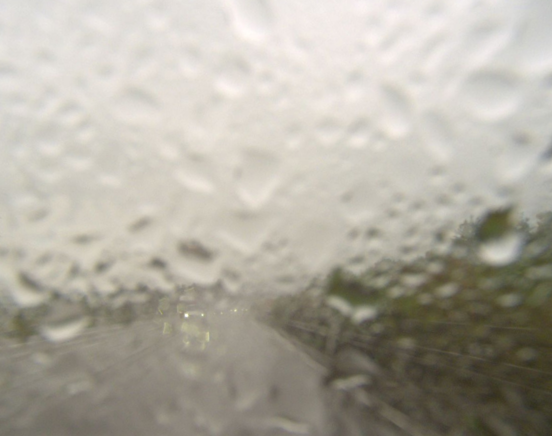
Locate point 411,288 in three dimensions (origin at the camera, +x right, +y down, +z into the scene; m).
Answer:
(3.01, 1.68, 10.67)

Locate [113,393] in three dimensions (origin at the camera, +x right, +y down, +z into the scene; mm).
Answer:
(-3231, 3436, 8189)

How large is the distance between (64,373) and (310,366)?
6442mm

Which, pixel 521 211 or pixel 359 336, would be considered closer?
pixel 359 336

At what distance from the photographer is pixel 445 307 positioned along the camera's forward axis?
8.77 m

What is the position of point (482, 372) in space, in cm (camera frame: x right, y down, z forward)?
(372, 286, 839)

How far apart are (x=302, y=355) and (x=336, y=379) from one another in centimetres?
451

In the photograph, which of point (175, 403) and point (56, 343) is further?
point (56, 343)

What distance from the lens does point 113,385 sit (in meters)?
9.08

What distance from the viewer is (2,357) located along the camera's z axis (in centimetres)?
1482

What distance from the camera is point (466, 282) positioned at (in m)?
9.03

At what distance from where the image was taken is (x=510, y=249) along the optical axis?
166 ft

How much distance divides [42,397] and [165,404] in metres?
2.65

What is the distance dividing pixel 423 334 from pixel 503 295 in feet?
6.91

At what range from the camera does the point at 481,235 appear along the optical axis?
64.6 m

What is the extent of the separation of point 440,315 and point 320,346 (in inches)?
229

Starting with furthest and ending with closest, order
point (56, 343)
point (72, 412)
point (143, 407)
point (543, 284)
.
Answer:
point (56, 343) > point (543, 284) > point (143, 407) > point (72, 412)

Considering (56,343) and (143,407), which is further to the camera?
(56,343)

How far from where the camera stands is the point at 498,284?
9363 mm

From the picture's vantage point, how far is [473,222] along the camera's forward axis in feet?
196

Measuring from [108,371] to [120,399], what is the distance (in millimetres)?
4069

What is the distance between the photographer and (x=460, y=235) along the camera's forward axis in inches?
2585

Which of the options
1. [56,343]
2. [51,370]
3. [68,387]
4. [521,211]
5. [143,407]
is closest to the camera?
[143,407]
